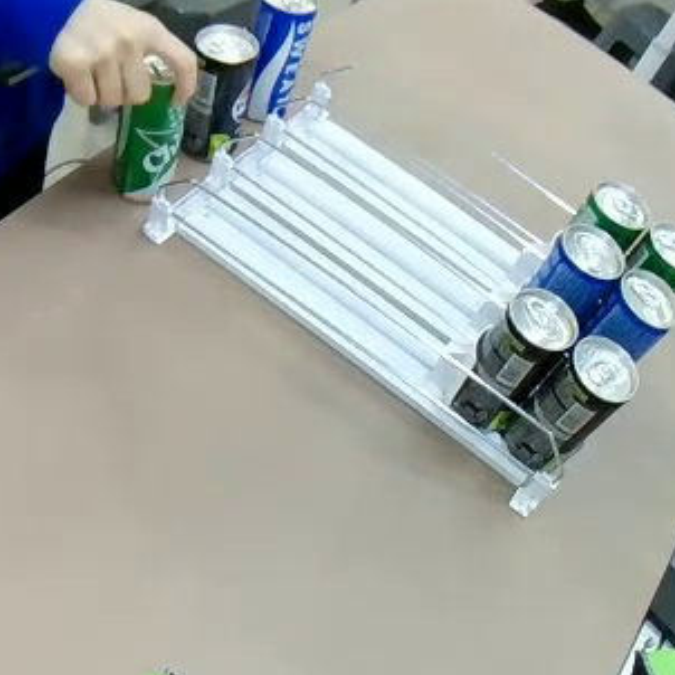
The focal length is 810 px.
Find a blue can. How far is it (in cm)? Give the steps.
Location: (584, 264)
Opposite edges: (550, 250), (610, 293)
Apparent size = √((610 - 550)² + (293 - 250)²) = 74 px
Actual size ≈ 5.3 cm
Distance from the camera = focal length × actual size / apparent size = 810 × 5.3 / 74 = 58.0 cm
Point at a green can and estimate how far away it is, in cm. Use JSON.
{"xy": [153, 126], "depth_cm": 56.3}
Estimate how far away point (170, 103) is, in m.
0.549
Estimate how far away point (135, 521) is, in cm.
51.8
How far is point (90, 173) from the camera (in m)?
0.632
